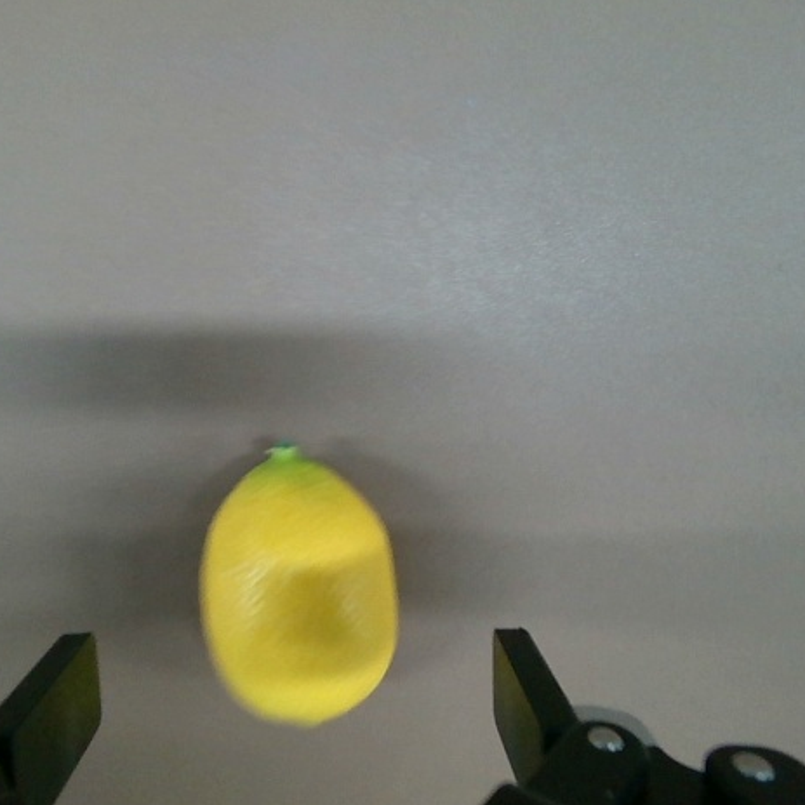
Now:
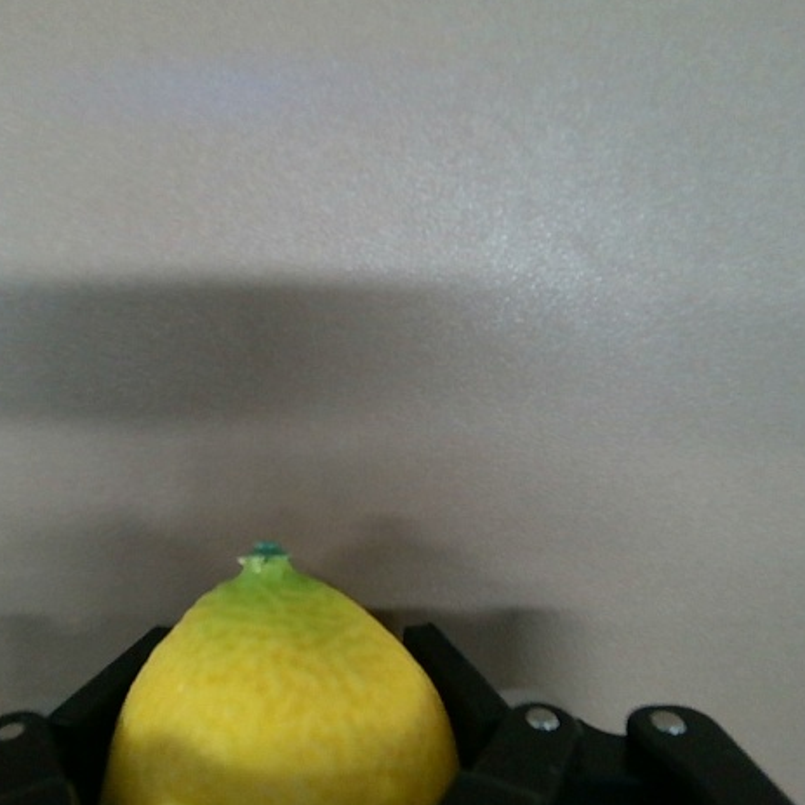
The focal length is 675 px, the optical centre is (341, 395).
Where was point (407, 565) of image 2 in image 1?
[398, 453]
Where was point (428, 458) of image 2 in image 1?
[408, 390]
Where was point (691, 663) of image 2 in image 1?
[563, 506]
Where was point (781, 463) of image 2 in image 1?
[607, 388]
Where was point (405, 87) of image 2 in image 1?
[390, 185]
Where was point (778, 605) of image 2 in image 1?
[611, 470]
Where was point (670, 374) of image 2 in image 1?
[542, 339]
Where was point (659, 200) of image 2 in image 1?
[531, 243]
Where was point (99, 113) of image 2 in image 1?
[222, 203]
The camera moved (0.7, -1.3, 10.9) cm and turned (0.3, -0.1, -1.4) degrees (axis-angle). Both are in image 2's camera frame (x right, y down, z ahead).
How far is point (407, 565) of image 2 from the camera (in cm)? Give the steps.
Match in image 1: (398, 453)
Lens distortion: small
Without the rotation = (398, 453) rotated by (-0.3, 0.1, 1.4) degrees = (398, 458)
Parallax in y = 458 - 565 = -107 px
Pixels from centre = 458 - 395 = 63 px
Depth = (focal length * move down - pixels from centre * move ahead) / parallax = (675 * (-1.3) - 63 * 10.9) / (-107) = (-877.5 - 686.7) / (-107) = -1564.2 / (-107) = 14.6 cm
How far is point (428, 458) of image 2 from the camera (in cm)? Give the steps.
Match in image 1: (408, 390)
Lens distortion: small
Without the rotation = (408, 390) rotated by (-0.3, 0.1, 1.4) degrees = (409, 395)
Parallax in y = 395 - 458 = -63 px
Pixels from centre = 395 - 395 = 0 px
Depth = (focal length * move down - pixels from centre * move ahead) / parallax = (675 * (-1.3) - 0 * 10.9) / (-63) = (-877.5 - 0) / (-63) = -877.5 / (-63) = 13.9 cm
